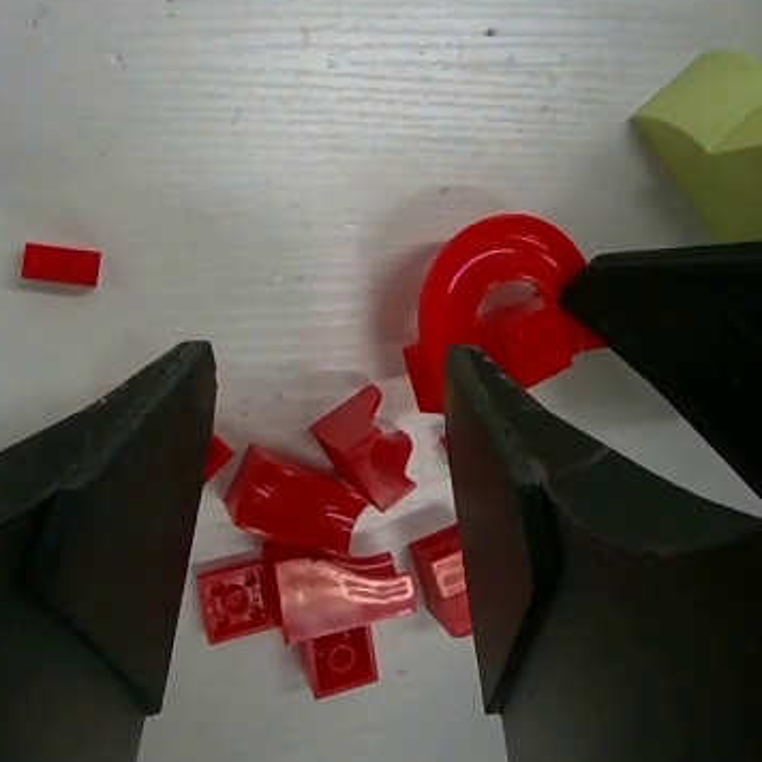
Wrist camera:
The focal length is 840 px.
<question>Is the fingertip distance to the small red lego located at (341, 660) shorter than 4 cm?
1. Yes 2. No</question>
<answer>2</answer>
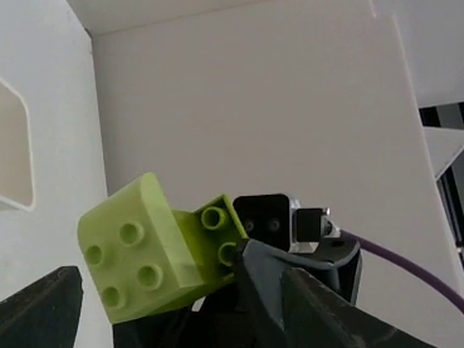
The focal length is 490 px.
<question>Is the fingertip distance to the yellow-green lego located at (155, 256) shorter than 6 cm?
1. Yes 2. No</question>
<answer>1</answer>
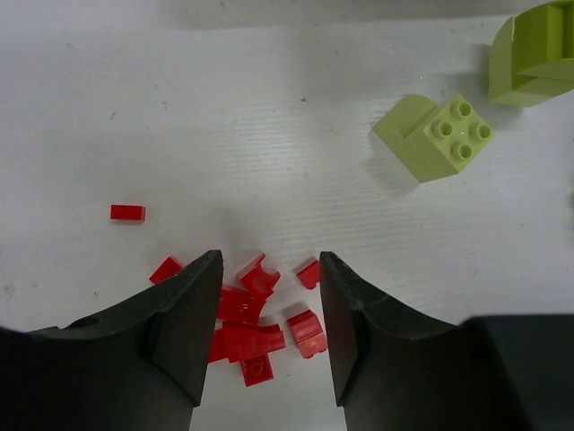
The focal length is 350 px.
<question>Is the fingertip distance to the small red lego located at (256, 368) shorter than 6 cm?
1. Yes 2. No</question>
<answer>2</answer>
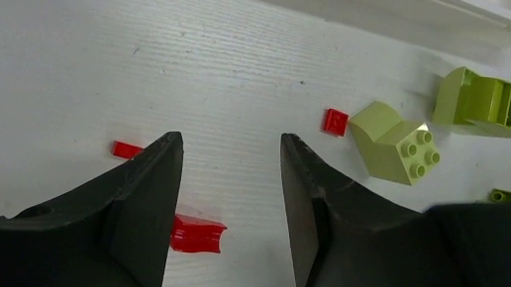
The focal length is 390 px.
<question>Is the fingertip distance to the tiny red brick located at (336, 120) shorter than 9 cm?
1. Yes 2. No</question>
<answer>2</answer>
